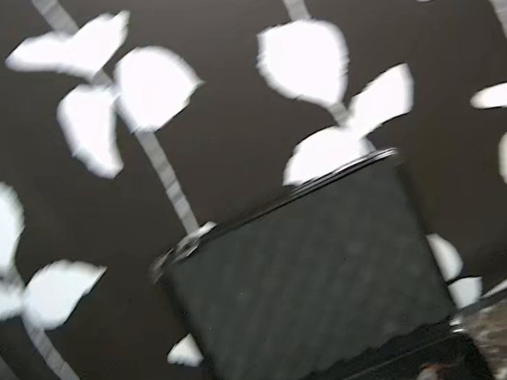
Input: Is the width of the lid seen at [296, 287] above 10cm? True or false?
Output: true
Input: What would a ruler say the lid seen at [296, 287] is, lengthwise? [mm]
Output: 289mm
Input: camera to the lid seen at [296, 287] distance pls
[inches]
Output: 21.4in
